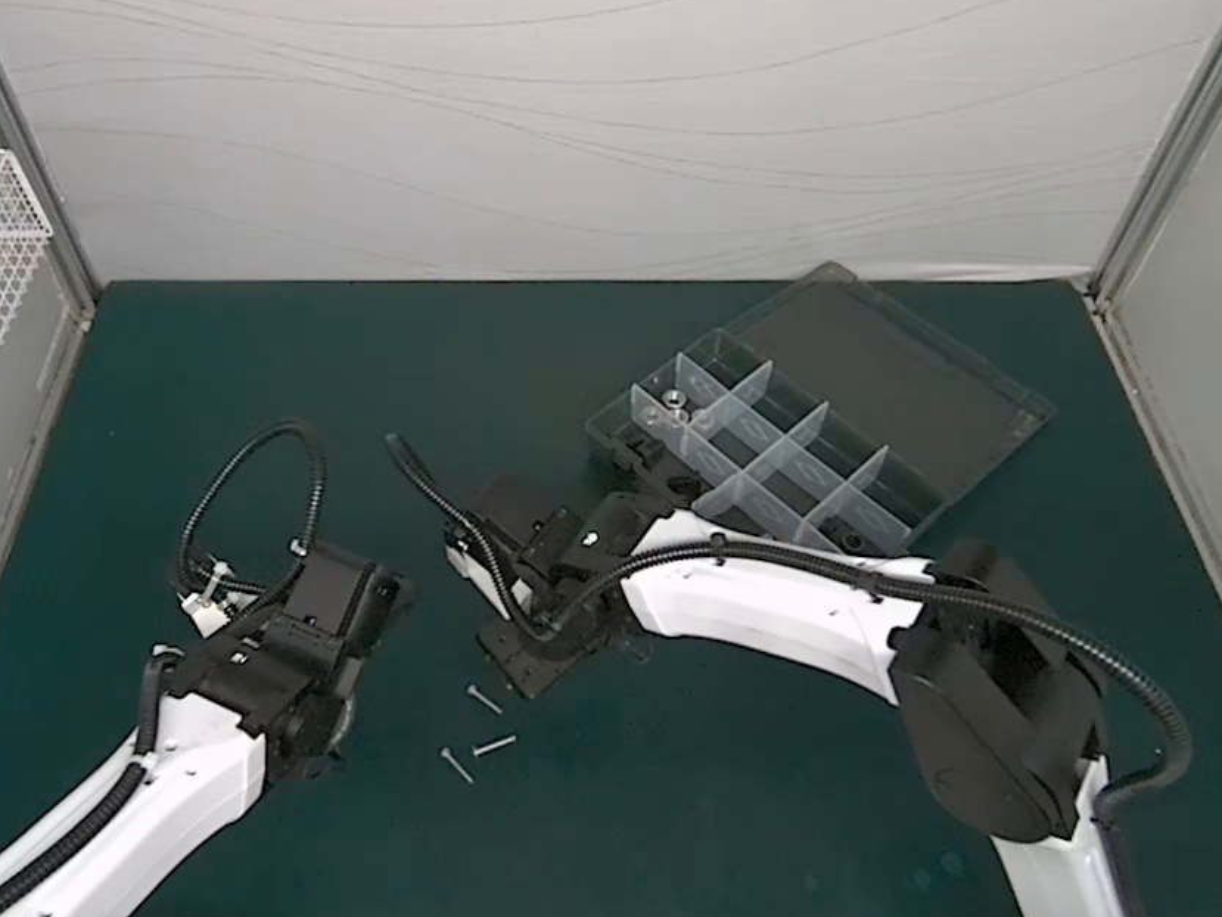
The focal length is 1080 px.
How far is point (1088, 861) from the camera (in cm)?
56.8
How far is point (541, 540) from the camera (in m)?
0.725
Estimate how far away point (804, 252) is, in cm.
126.9
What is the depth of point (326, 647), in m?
0.653
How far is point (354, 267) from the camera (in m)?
1.275
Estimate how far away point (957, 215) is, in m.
1.228
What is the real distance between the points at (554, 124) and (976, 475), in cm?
54.7
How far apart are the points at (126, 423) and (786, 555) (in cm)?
79.4
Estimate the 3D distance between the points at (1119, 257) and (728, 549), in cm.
86.2
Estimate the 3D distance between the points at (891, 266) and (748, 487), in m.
0.377
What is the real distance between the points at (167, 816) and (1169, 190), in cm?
113.7
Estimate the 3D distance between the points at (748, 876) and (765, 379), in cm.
48.1
